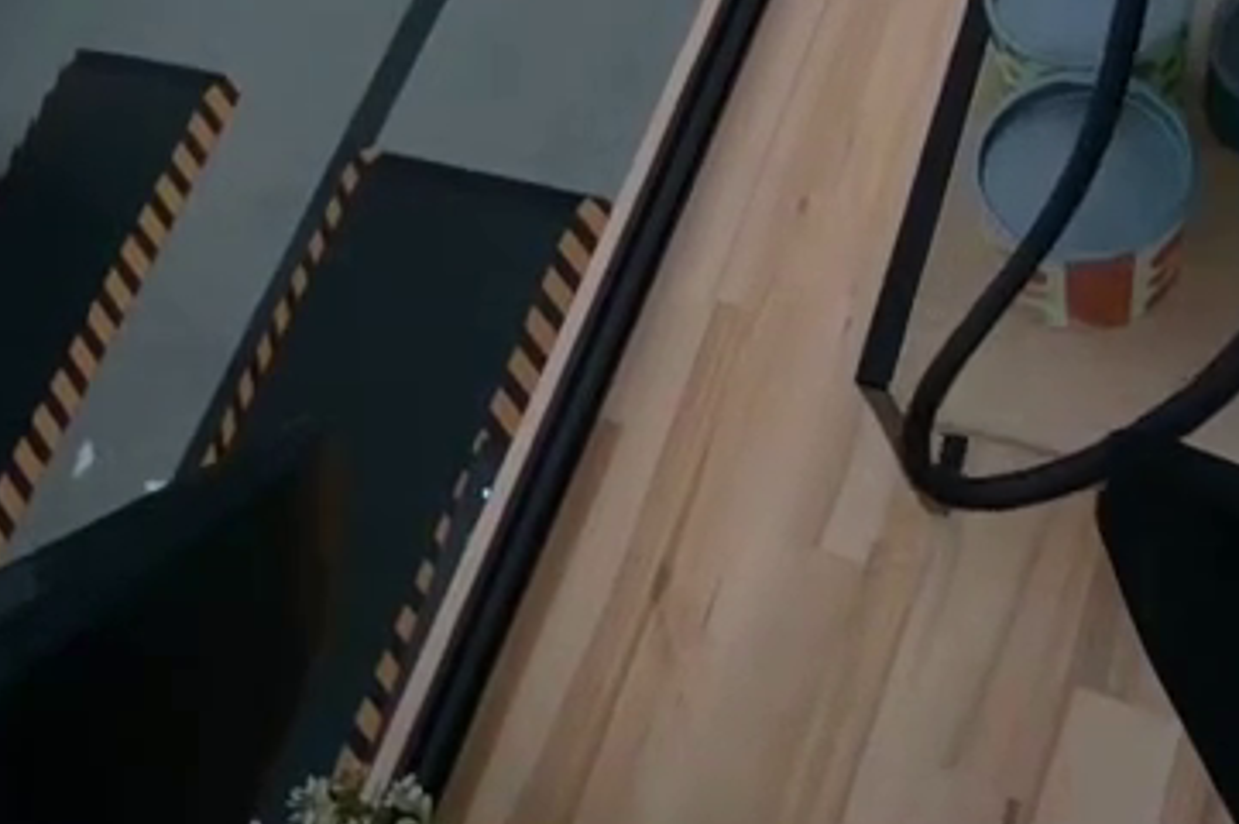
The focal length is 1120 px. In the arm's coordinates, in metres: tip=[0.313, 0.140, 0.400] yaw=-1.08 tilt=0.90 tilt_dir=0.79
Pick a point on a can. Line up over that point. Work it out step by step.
Can: pixel (1106, 272)
Going straight down, the gripper lands at: (1032, 800)
Error right in the image ~ 0.053 m
Error up in the image ~ 0.127 m
Image right, in the arm's axes = (cos(yaw), sin(yaw)) = (cos(-1.08), sin(-1.08)) = (0.471, -0.882)
Image up, in the arm's axes = (-sin(yaw), cos(yaw)) = (0.882, 0.471)
Move = error right * image right + error up * image up = 0.053 * (0.471, -0.882) + 0.127 * (0.882, 0.471) = (0.137, 0.013) m
Goal = tip + move = (0.313, 0.140) + (0.137, 0.013) = (0.450, 0.153) m
Length of the move = sqrt(0.137**2 + 0.013**2) = 0.138 m
Lined up before moving (within 0.02 m)? 0.138 >= 0.02, so no
